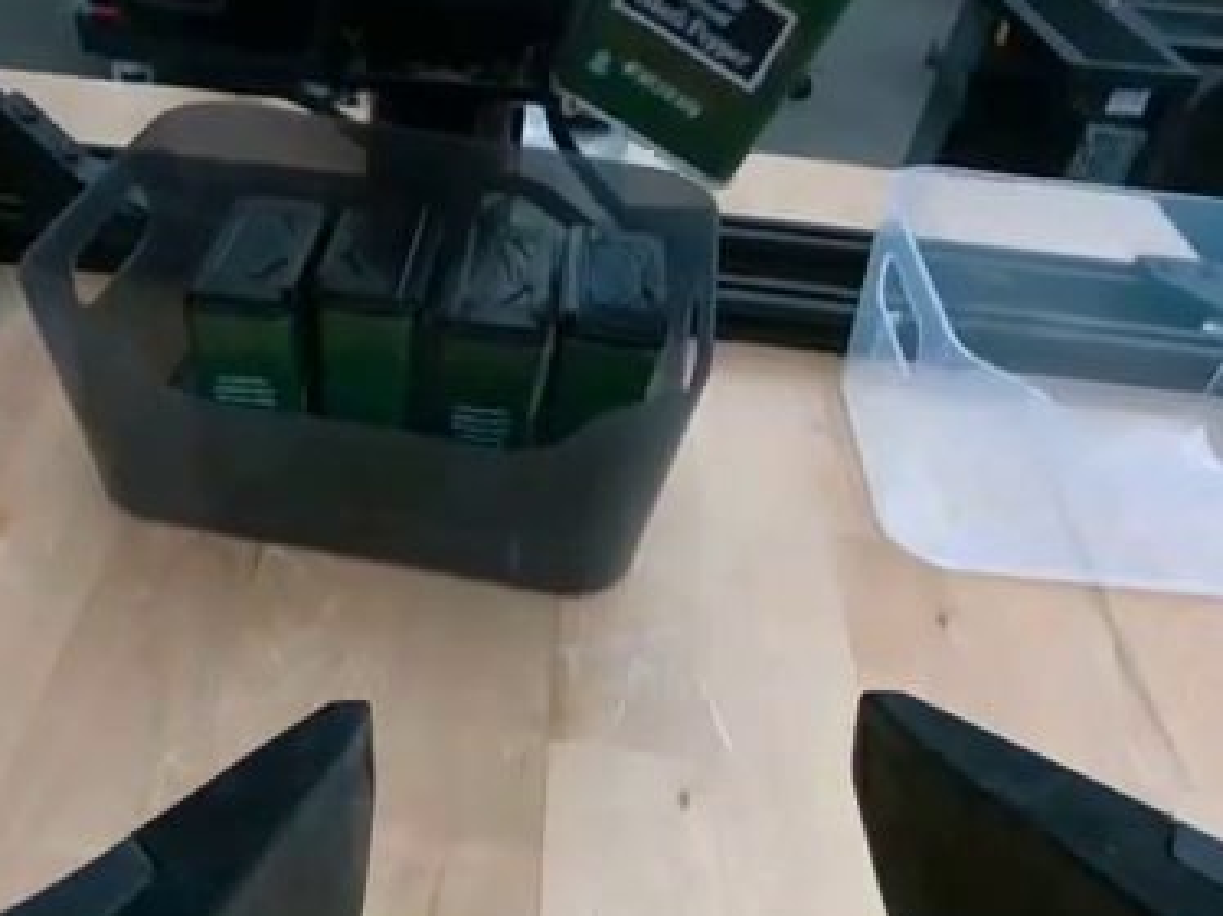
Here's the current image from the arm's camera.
Query: Which side edge, right or left, could the dark green boxy tin located at 246,315 reach only after the longer sideways trip?
Result: right
Query: If the dark green boxy tin located at 246,315 were dragged vertically to the bottom of the photo, would the bottom-left quarter contain it?
Result: yes
